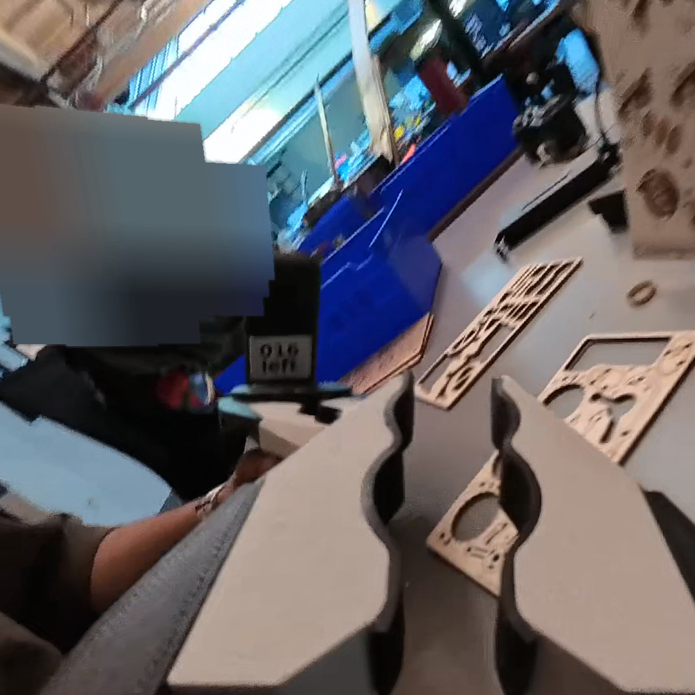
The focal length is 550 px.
Prompt: Could you check which is nearer to the camera, point (400, 295) or point (570, 366)?
Response: point (570, 366)

Prompt: Depth of point (45, 630) from the viewer (cm)? Just the number.
Response: 42.2

Prompt: How far is point (45, 630) away from point (400, 295) (cm)? Just the number.
Response: 43.0

Prompt: Could you estimate how far point (408, 531) is from the camera (cm)? Just the number.
Response: 32.1

Prompt: For the log: distance between point (408, 531) and point (246, 467) (cm)? Just the number.
Response: 10.3

Prompt: From the camera's point of view, is point (543, 367) more than 46cm away? Answer yes or no.
Response: no

